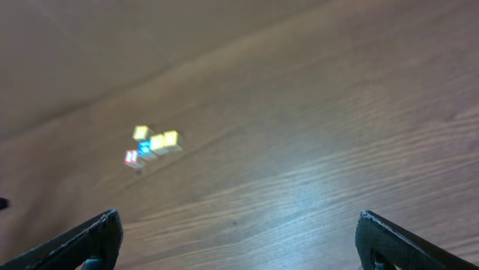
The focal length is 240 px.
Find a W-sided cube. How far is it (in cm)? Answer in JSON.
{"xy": [147, 154], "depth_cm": 51.5}
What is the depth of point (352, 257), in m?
0.346
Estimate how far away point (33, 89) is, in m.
0.622
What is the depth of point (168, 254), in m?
0.431
